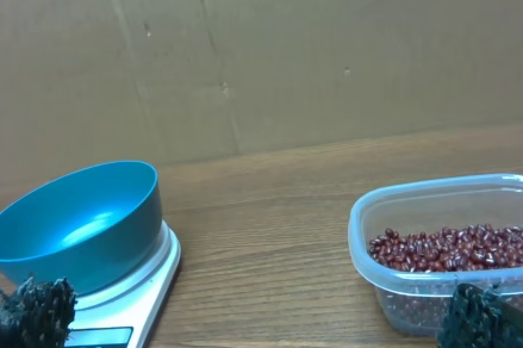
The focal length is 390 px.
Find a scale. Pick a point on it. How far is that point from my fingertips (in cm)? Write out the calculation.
Where the fingertips would meet: pixel (261, 302), depth ≈ 9.5 cm
Scale: pixel (118, 310), depth ≈ 34.1 cm
Forward = object depth - fingertip depth = 34.1 - 9.5 = 24.6 cm
Right of the fingertips ≈ -12.7 cm
Down from the fingertips ≈ 9.8 cm
Distance = sqrt(forward^2 + right^2 + down^2) = sqrt(24.6^2 + (-12.7)^2 + 9.8^2) = 29.4 cm
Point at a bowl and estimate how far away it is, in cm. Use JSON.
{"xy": [70, 247], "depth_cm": 30.3}
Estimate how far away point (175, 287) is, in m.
0.388
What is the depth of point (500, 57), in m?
0.535
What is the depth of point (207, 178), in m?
0.603
